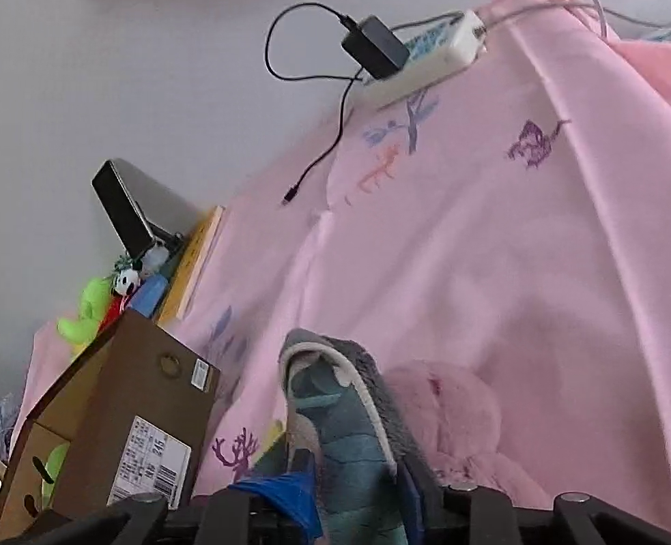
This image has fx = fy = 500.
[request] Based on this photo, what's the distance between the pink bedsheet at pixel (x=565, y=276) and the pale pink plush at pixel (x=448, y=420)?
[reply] 12.7 cm
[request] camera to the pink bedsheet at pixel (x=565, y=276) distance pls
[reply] 24.3 cm
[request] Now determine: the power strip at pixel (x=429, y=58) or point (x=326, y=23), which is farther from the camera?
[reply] point (x=326, y=23)
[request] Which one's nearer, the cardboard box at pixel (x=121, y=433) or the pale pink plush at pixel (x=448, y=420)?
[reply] the pale pink plush
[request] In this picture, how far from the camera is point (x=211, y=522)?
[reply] 7.3 cm
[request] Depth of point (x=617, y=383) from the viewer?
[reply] 18.6 cm
